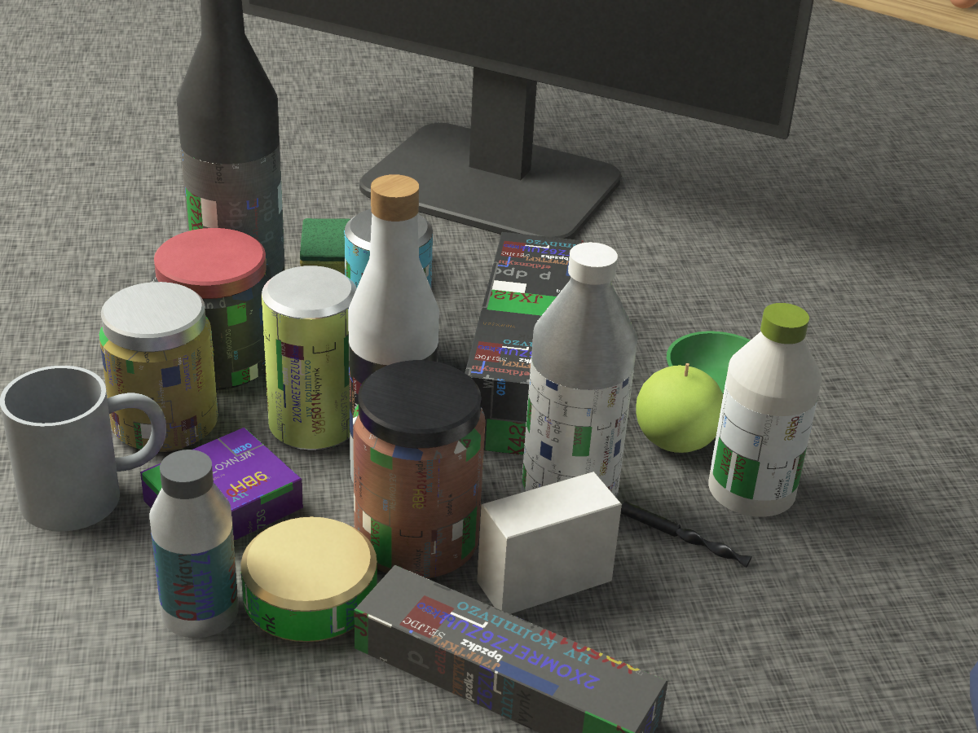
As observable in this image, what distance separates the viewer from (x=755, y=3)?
3.859 feet

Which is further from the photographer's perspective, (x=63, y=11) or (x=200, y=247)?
(x=63, y=11)

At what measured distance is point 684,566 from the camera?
0.956 m

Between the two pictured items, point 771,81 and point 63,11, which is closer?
point 771,81

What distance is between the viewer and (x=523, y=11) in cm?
127.1

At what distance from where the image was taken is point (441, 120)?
1500 mm

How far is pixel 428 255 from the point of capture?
1.067 m

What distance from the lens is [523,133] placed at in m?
1.349

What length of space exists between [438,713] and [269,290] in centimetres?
31.9

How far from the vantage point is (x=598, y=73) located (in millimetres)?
1271

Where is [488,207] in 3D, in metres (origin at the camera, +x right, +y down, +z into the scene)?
(0.000, -0.148, 1.330)

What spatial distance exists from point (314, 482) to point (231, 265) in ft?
0.581

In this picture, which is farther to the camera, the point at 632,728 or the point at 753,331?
the point at 753,331

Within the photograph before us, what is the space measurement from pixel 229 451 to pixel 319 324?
0.111m

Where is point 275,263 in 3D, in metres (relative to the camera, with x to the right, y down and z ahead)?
(-0.172, -0.083, 1.150)

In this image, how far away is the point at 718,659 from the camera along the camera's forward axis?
888 mm

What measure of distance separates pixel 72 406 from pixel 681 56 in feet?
1.949

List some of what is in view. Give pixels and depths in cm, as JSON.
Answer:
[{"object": "mug", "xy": [72, 450], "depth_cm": 92.2}]
